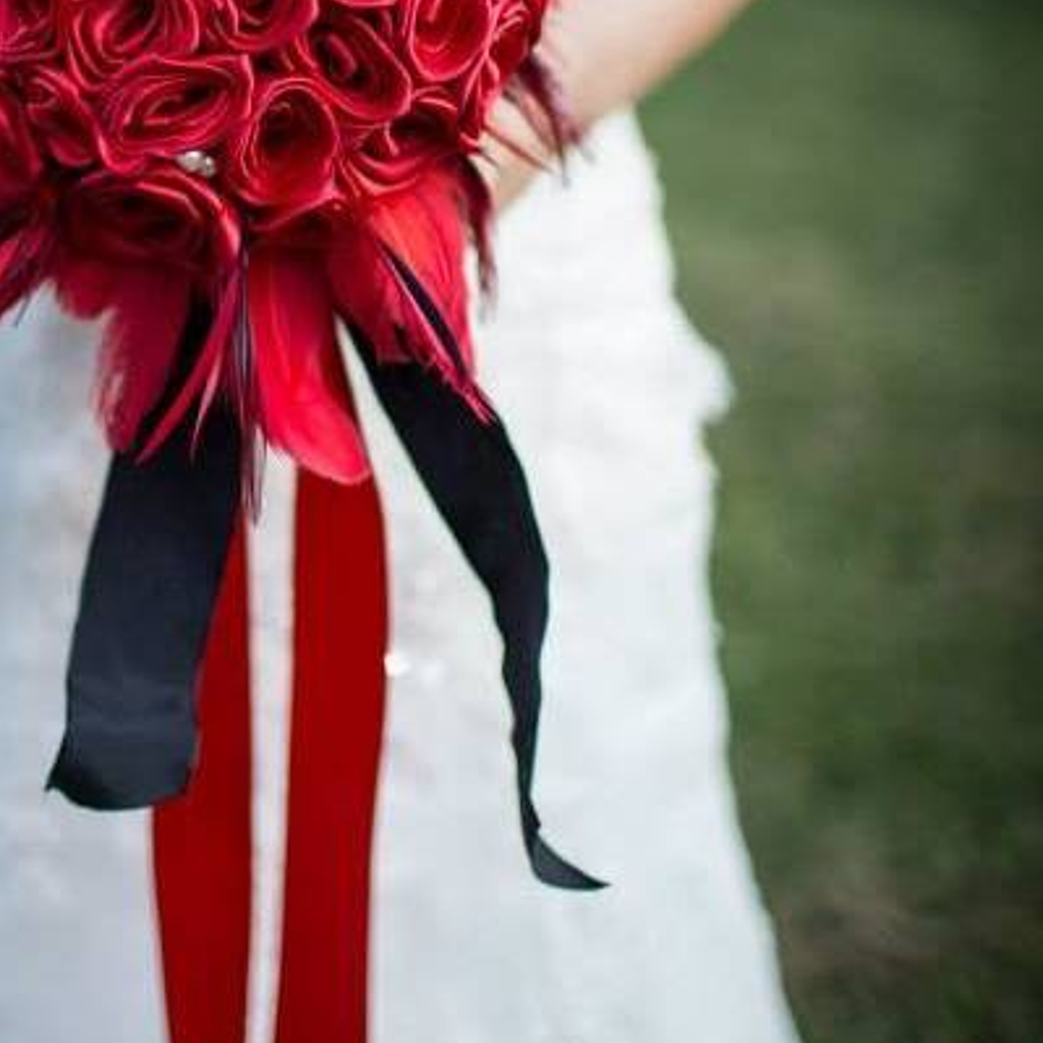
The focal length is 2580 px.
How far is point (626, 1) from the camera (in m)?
0.997
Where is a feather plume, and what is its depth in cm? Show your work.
Location: (299, 367)
Edges: (267, 249), (330, 479)
Apparent size = sqrt((330 - 267)**2 + (479 - 249)**2) = 238 px
True size ~ 8.5 cm
Depth = focal length * true size / apparent size = 2580 * 8.5 / 238 = 92.1 cm
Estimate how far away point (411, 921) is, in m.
1.135
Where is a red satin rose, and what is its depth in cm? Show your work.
Location: (150, 220)
Edges: (61, 210), (239, 231)
Apparent size = sqrt((239 - 61)**2 + (231 - 210)**2) = 179 px
True size ~ 6.2 cm
Depth = focal length * true size / apparent size = 2580 * 6.2 / 179 = 89.4 cm
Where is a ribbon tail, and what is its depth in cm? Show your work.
Location: (490, 550)
Edges: (427, 367), (584, 890)
Apparent size = sqrt((584 - 427)**2 + (890 - 367)**2) = 546 px
True size ~ 19.6 cm
Depth = focal length * true size / apparent size = 2580 * 19.6 / 546 = 92.6 cm
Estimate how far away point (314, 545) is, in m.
0.990
